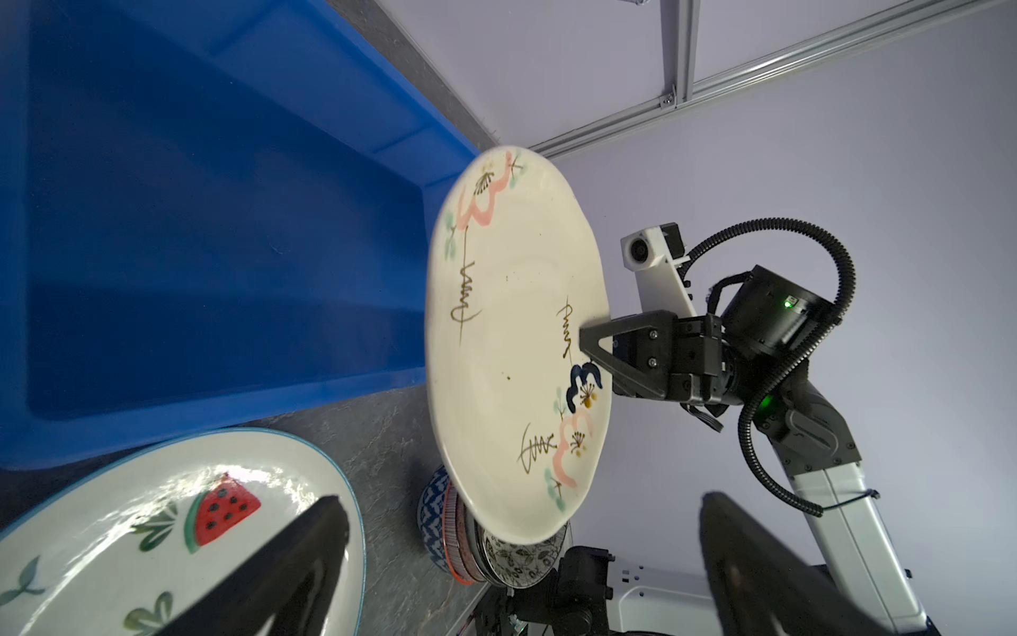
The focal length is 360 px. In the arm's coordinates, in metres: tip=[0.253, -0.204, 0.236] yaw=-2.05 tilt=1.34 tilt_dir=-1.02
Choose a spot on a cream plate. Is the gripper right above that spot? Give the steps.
Cream plate: pixel (517, 394)
Going straight down, the gripper lands at: (116, 530)
Offset right in the picture: about 0.080 m
Offset up in the picture: about 0.059 m
Picture right, in the arm's axes = (cos(yaw), sin(yaw)) = (cos(-2.05), sin(-2.05)) = (-0.461, -0.887)
Picture up, in the arm's axes = (-sin(yaw), cos(yaw)) = (0.887, -0.461)
Move = offset right * picture right + offset up * picture up = 0.080 * (-0.461, -0.887) + 0.059 * (0.887, -0.461) = (0.015, -0.098) m
New position = tip + move = (0.253, -0.204) + (0.015, -0.098) = (0.268, -0.302) m
Distance to move = sqrt(0.015^2 + (-0.098)^2) = 0.099 m
Lined up (within 0.02 m)? 0.099 >= 0.02, so no
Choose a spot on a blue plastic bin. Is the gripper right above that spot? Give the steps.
Blue plastic bin: pixel (231, 168)
Going straight down, the gripper lands at: (116, 530)
Offset right in the picture: about -0.021 m (measured parallel to the ground, though from here the point appears right of the landing spot)
Offset up in the picture: about 0.208 m
Picture right, in the arm's axes = (cos(yaw), sin(yaw)) = (cos(-2.05), sin(-2.05)) = (-0.461, -0.887)
Picture up, in the arm's axes = (-sin(yaw), cos(yaw)) = (0.887, -0.461)
Move = offset right * picture right + offset up * picture up = -0.021 * (-0.461, -0.887) + 0.208 * (0.887, -0.461) = (0.194, -0.077) m
New position = tip + move = (0.253, -0.204) + (0.194, -0.077) = (0.447, -0.281) m
Distance to move = sqrt(0.194^2 + (-0.077)^2) = 0.209 m
Lined up (within 0.02 m)? 0.209 >= 0.02, so no
